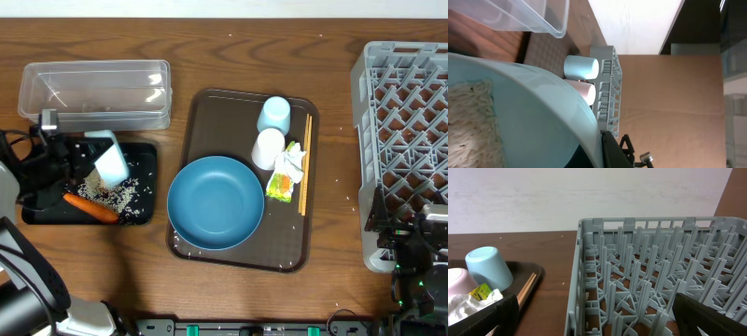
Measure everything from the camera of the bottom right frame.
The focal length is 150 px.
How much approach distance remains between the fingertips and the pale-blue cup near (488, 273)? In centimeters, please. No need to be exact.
18 centimeters

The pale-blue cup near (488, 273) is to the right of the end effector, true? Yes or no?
No

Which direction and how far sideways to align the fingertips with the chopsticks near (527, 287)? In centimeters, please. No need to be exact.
Left by 15 centimeters

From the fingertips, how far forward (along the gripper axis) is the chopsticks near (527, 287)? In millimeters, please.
186 millimeters

